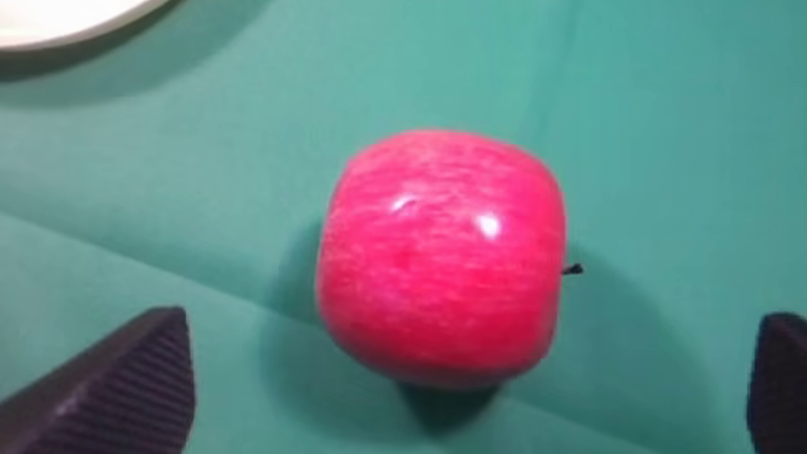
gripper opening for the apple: 6.5 cm
